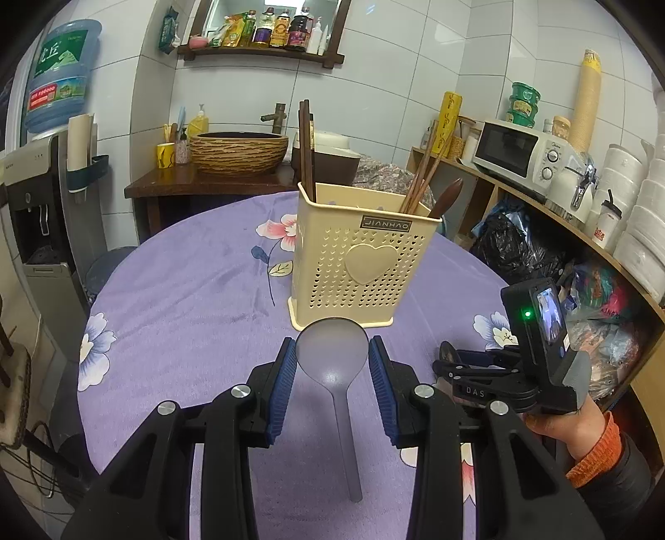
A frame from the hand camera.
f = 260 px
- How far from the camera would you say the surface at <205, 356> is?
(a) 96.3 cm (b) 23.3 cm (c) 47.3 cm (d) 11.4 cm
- (b) 23.3 cm
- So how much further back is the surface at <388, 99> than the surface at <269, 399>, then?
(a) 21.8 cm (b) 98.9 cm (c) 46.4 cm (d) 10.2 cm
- (b) 98.9 cm
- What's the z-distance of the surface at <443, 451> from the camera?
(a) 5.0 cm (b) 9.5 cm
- (a) 5.0 cm
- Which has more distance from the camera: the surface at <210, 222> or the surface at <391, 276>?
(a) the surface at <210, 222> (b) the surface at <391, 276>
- (a) the surface at <210, 222>
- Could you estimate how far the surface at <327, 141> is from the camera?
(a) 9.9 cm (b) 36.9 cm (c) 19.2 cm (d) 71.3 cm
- (d) 71.3 cm
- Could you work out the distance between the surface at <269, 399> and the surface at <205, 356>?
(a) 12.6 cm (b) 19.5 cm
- (b) 19.5 cm
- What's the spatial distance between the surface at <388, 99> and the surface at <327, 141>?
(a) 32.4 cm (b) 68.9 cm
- (b) 68.9 cm
